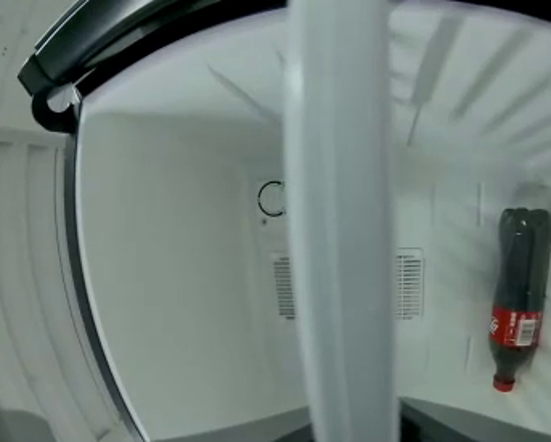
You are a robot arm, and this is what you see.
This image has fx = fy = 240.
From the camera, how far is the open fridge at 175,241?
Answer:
9.5 in
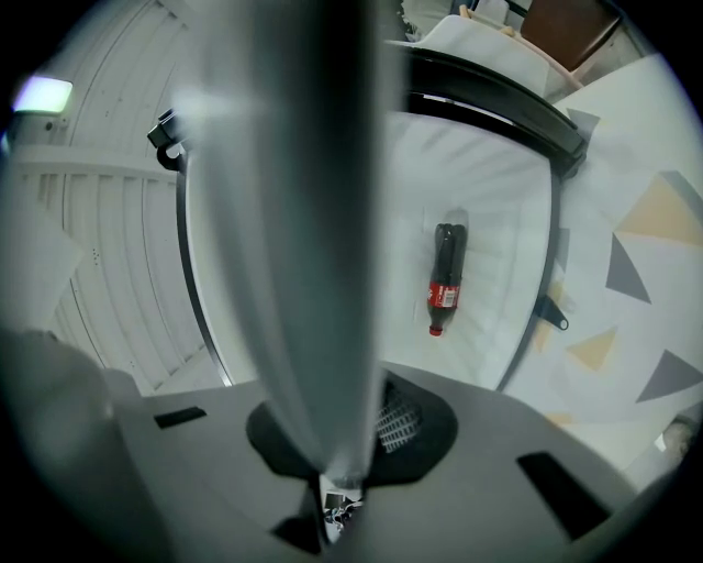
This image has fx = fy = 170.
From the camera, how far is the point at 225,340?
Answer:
7.8 in
